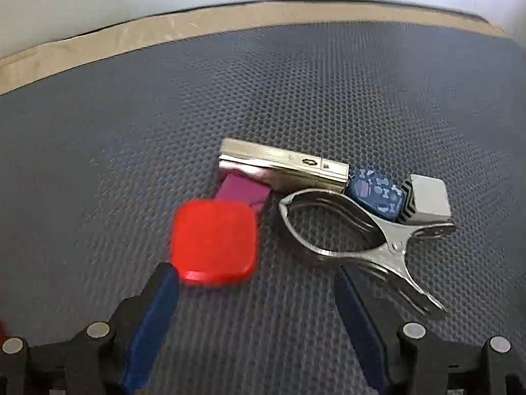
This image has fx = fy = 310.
Let's figure out how wide the red rounded box is. (Unit: millimeters)
Answer:
~49 millimeters
How far away does the red rounded box sit from the point where this was shot? (Unit: millimeters)
Answer:
~173 millimeters
